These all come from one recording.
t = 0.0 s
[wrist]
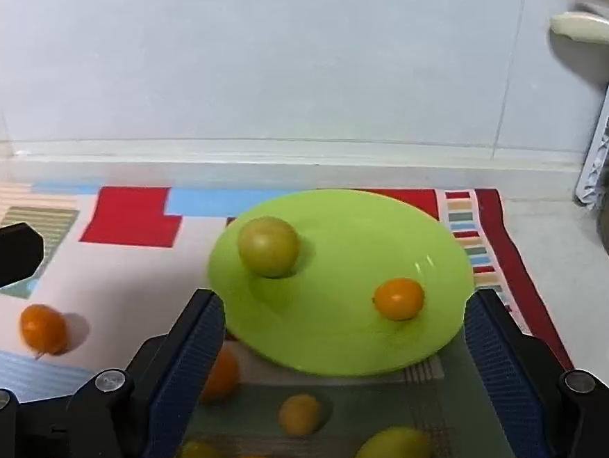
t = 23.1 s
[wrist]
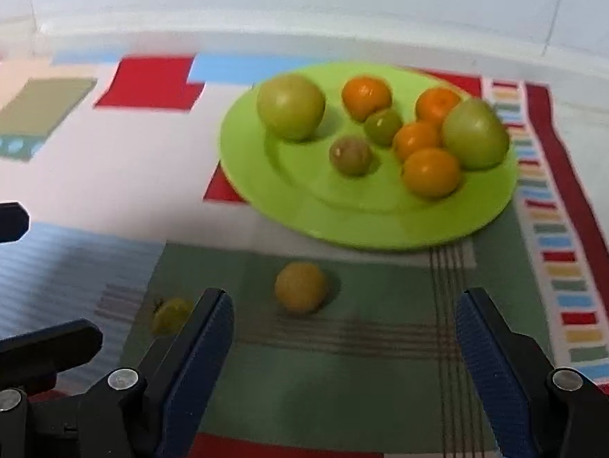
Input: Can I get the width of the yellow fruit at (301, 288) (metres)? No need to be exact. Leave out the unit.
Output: 0.03
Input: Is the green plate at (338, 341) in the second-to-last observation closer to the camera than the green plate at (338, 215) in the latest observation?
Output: no
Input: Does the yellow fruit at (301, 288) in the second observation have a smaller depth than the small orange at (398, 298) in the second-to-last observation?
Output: yes
